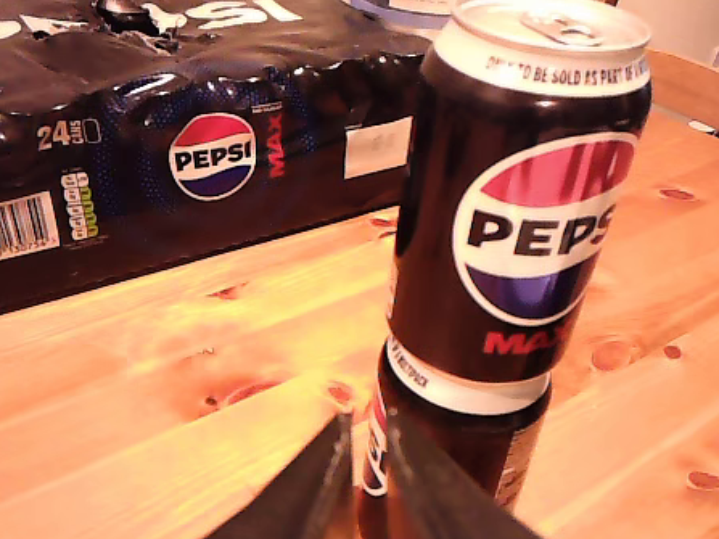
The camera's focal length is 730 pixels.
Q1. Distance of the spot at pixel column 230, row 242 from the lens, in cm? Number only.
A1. 49.7

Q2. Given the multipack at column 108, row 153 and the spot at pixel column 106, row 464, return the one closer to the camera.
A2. spot at pixel column 106, row 464

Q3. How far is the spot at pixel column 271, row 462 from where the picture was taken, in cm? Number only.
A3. 35.4

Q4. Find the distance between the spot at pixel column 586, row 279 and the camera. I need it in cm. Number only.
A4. 22.6

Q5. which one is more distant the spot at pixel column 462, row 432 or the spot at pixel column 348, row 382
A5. spot at pixel column 348, row 382

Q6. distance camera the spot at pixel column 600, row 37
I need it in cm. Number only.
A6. 19.0

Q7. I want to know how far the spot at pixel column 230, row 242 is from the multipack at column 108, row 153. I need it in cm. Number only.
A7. 10.8

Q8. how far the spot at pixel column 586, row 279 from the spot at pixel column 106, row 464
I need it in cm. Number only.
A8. 24.1

